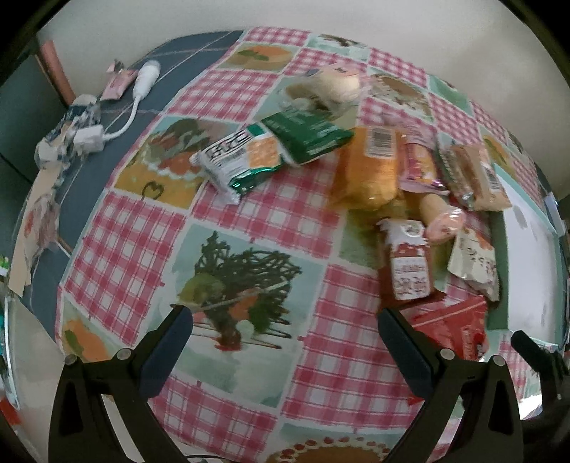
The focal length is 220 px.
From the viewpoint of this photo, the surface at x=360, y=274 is 16.6 centimeters away.
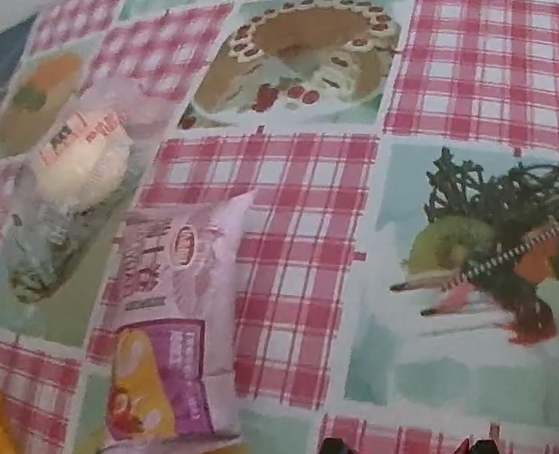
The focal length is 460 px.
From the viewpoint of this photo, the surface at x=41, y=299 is 23.5 centimeters away.
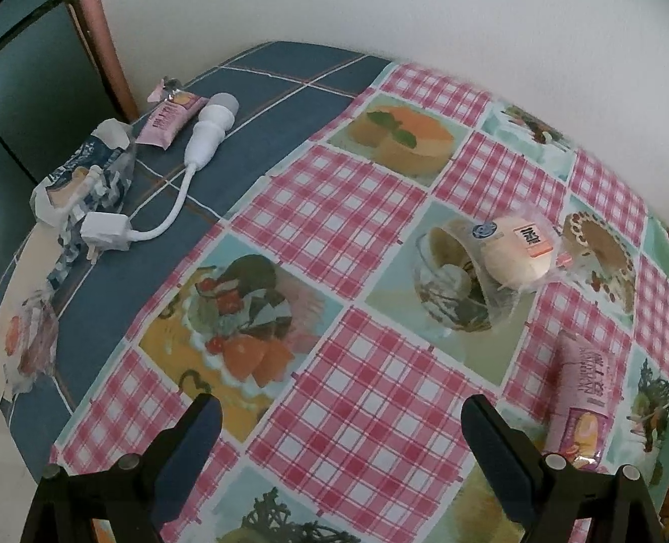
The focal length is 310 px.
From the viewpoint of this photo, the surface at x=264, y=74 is 38.7 centimeters away.
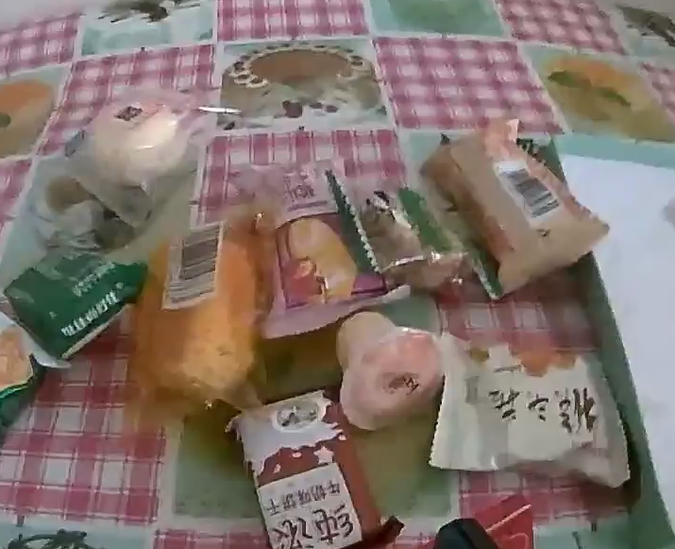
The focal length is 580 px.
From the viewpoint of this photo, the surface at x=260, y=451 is 20.5 centimeters away.
